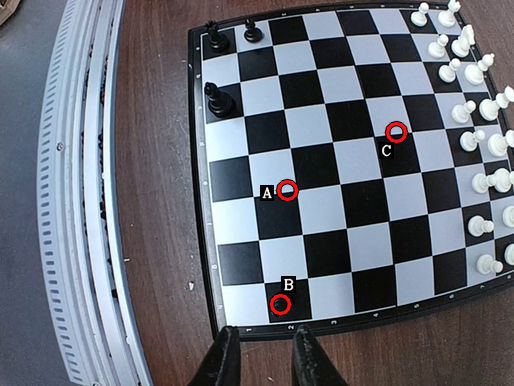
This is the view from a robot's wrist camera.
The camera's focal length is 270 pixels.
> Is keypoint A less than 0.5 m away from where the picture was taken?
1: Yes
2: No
1
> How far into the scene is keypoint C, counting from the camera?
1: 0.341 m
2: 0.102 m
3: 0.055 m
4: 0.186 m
4
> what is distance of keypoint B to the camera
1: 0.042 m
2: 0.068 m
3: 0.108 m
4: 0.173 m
4
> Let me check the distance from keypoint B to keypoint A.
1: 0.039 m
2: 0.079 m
2
